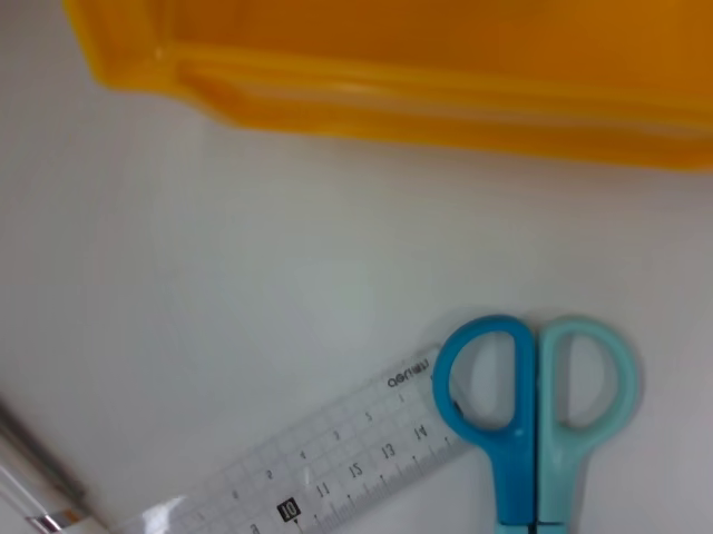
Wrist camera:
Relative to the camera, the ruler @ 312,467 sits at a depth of 183 millimeters.
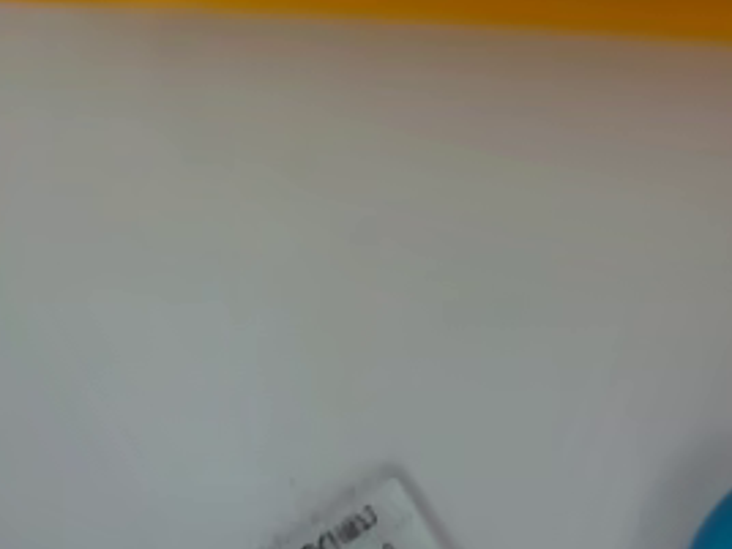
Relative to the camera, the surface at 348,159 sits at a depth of 186 millimeters.
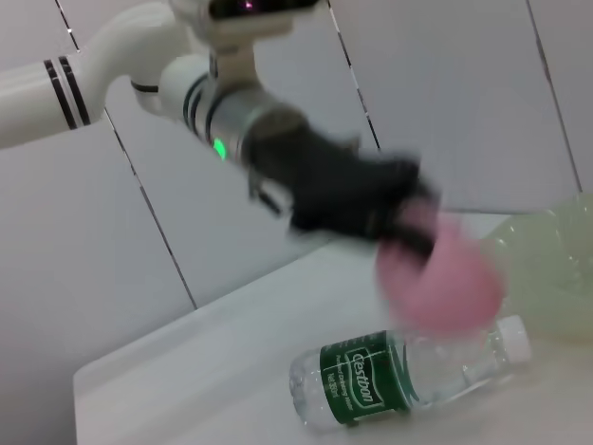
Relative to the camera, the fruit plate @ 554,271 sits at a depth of 529 millimeters.
